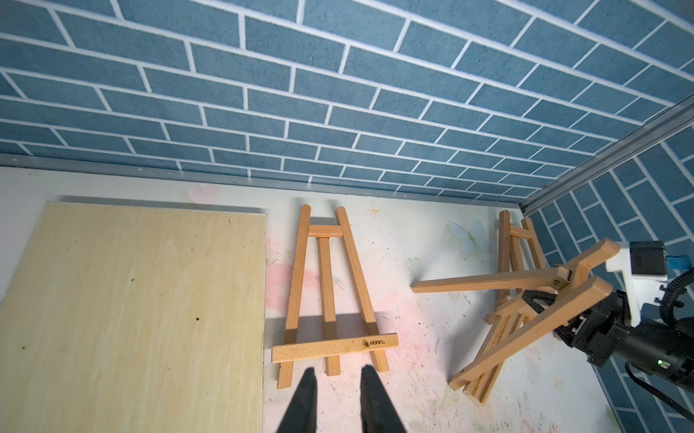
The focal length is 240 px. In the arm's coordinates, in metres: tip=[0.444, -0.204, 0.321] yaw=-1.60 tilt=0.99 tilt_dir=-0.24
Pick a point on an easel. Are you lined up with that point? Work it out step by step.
Easel: pixel (290, 352)
Where the gripper would land if lowered vertically: (274, 370)
Error right in the picture ≈ 0.015 m
Error up in the picture ≈ 0.020 m
Picture right, in the arm's axes = (cos(yaw), sin(yaw)) = (cos(-1.60), sin(-1.60)) = (-0.029, -1.000)
Picture up, in the arm's axes = (-sin(yaw), cos(yaw)) = (1.000, -0.029)
Move = error right * picture right + error up * picture up = 0.015 * (-0.029, -1.000) + 0.020 * (1.000, -0.029) = (0.020, -0.016) m
New position = tip + move = (0.444, -0.204) + (0.020, -0.016) = (0.464, -0.220) m
Distance to move = sqrt(0.020^2 + (-0.016)^2) = 0.026 m
Lined up (within 0.02 m)? 0.026 >= 0.02, so no
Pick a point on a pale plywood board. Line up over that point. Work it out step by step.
Pale plywood board: pixel (121, 274)
Where the gripper would land if lowered vertically: (274, 370)
Error right in the picture ≈ -0.224 m
Error up in the picture ≈ 0.112 m
Picture right, in the arm's axes = (cos(yaw), sin(yaw)) = (cos(-1.60), sin(-1.60)) = (-0.029, -1.000)
Picture up, in the arm's axes = (-sin(yaw), cos(yaw)) = (1.000, -0.029)
Move = error right * picture right + error up * picture up = -0.224 * (-0.029, -1.000) + 0.112 * (1.000, -0.029) = (0.118, 0.221) m
New position = tip + move = (0.444, -0.204) + (0.118, 0.221) = (0.562, 0.017) m
Distance to move = sqrt(0.118^2 + 0.221^2) = 0.251 m
Already lined up (within 0.02 m)? 0.251 >= 0.02, so no
